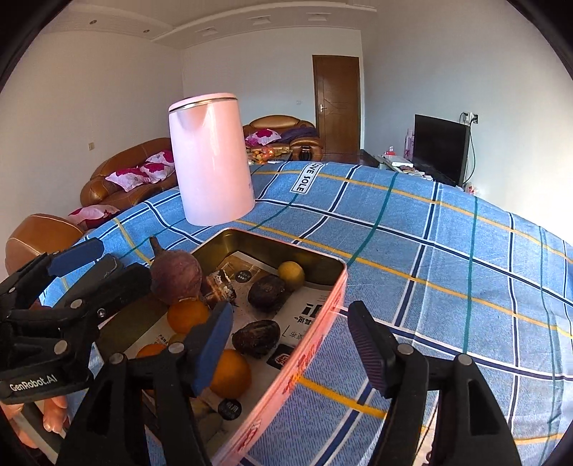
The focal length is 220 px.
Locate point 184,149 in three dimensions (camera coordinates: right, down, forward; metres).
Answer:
(-0.162, -0.150, 0.289)

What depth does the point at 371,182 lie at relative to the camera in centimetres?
34.7

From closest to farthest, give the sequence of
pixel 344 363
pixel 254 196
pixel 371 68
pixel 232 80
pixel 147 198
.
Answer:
pixel 344 363
pixel 254 196
pixel 147 198
pixel 371 68
pixel 232 80

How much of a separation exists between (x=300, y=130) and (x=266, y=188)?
3250mm

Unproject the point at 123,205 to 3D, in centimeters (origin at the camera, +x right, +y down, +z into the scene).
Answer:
(-142.8, -36.0, 148.2)

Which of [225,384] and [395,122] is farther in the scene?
[395,122]

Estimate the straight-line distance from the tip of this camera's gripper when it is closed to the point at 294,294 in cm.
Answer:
9.1

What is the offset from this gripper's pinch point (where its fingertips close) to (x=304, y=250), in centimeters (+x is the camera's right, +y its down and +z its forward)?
(1.3, -3.3, 7.8)

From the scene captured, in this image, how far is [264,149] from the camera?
8.437 feet

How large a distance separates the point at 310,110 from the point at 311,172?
3971mm

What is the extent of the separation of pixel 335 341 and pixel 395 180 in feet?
0.94

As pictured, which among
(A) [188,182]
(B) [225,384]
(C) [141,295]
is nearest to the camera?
(C) [141,295]

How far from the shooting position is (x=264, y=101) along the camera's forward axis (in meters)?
3.43

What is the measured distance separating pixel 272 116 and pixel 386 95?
1.98 m

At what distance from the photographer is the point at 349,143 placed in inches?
154.33

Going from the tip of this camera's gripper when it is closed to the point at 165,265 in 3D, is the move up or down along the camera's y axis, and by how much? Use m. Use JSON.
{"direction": "up", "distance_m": 0.022}

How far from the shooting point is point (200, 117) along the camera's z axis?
0.848ft

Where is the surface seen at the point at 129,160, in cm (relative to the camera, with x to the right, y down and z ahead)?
(-193.5, -104.4, 199.6)

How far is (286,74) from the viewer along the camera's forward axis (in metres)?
3.13

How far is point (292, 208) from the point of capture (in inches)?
14.76

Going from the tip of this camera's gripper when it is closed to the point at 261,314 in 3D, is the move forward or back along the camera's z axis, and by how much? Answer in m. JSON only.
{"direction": "forward", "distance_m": 0.073}

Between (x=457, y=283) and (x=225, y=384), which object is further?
(x=457, y=283)

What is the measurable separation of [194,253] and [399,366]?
21.0 cm

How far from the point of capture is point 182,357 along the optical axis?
66mm

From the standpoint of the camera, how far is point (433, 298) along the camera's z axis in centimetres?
19.4

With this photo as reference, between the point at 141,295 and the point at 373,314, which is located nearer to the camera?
the point at 141,295

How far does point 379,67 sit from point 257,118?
2382 mm
